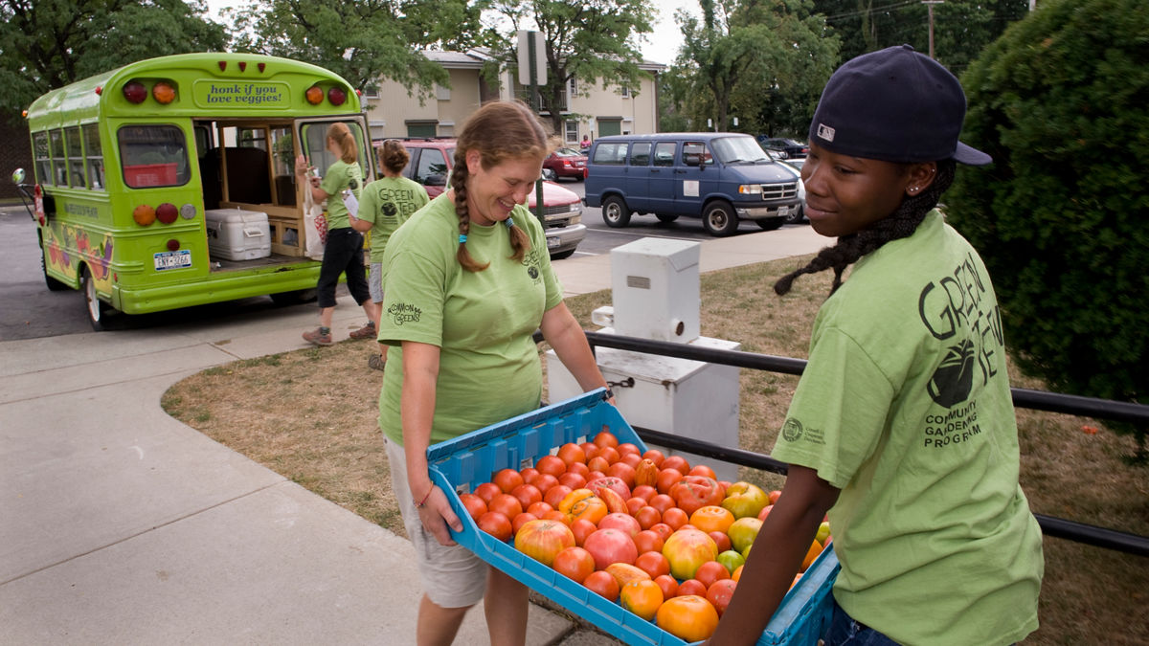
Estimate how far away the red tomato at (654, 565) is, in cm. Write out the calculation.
Edges: (641, 554), (668, 574)
Physical size ~ 8.4 cm
Size in the image = sqrt((668 - 641)**2 + (574 - 554)**2) = 34 px
Focal length ~ 830 px
Distance from the camera = focal length * physical size / size in the image = 830 * 8.4 / 34 = 205.1 cm
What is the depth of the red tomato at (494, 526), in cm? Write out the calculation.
Edges: (479, 517), (512, 535)
Physical size ~ 10.0 cm
Size in the image = sqrt((512 - 479)**2 + (535 - 517)**2) = 38 px
Distance from the camera = focal length * physical size / size in the image = 830 * 10.0 / 38 = 218.4 cm
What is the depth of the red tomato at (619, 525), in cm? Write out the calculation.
Edges: (600, 520), (641, 530)
Physical size ~ 11.2 cm
Size in the image = sqrt((641 - 600)**2 + (530 - 520)**2) = 42 px
Distance from the camera = focal length * physical size / size in the image = 830 * 11.2 / 42 = 221.3 cm
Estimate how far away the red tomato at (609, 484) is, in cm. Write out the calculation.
Edges: (587, 484), (630, 492)
Physical size ~ 13.1 cm
Size in the image = sqrt((630 - 587)**2 + (492 - 484)**2) = 44 px
Distance from the camera = focal length * physical size / size in the image = 830 * 13.1 / 44 = 247.1 cm
